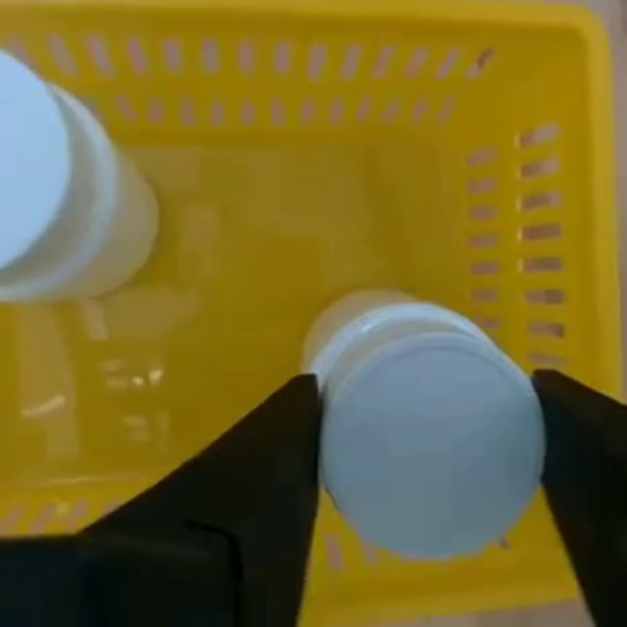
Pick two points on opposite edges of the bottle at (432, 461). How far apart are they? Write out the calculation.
True size ≈ 4.3 cm
Endpoints: (412, 300), (445, 557)
Apparent size = √((445 - 412)² + (557 - 300)²) = 259 px
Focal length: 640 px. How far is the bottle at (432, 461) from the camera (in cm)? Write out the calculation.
Distance from the camera = focal length · true size / apparent size = 640 · 4.3 / 259 = 10.6 cm
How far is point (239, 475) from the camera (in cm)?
7.0
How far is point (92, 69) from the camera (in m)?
0.12
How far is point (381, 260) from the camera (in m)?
0.17
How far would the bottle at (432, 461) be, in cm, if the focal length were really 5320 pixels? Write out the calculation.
Distance from the camera = focal length · true size / apparent size = 5320 · 4.3 / 259 = 88.3 cm
